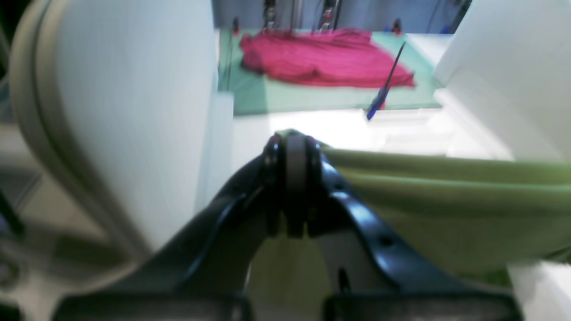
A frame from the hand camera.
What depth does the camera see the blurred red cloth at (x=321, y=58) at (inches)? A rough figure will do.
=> 39 in
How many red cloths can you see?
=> One
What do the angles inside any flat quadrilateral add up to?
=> They add up to 360 degrees.
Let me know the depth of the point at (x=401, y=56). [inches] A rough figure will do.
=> 41 in
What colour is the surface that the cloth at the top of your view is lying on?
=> It is lying on a green surface.
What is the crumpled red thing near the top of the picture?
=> A piece of cloth
